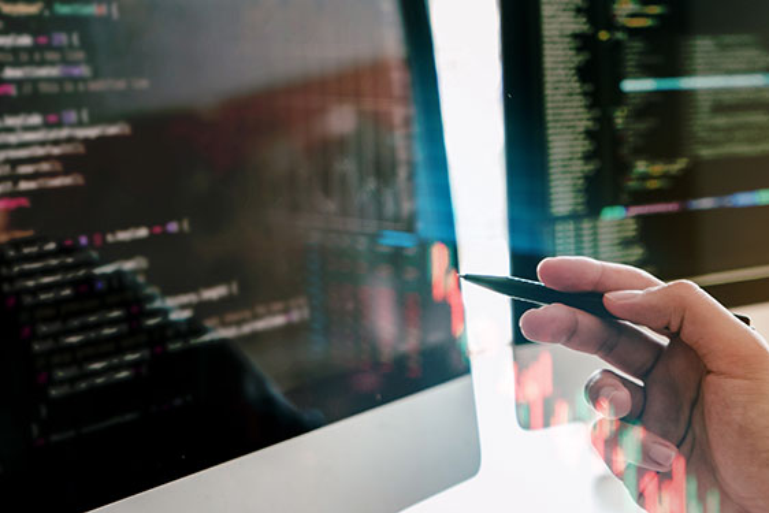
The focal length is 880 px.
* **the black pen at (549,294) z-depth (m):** 0.412
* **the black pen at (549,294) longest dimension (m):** 0.135
